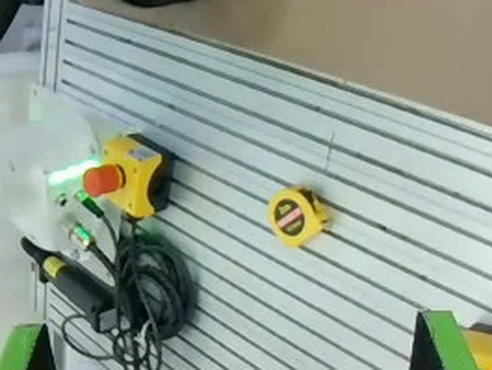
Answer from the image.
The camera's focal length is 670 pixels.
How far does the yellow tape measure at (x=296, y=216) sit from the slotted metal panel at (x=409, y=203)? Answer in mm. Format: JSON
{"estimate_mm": 124}
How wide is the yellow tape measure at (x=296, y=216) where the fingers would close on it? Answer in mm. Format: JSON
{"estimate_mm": 59}
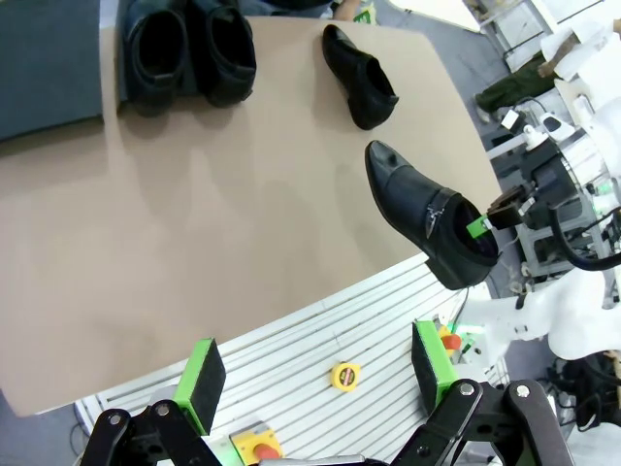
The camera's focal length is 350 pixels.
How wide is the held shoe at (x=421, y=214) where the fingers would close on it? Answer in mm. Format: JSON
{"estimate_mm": 98}
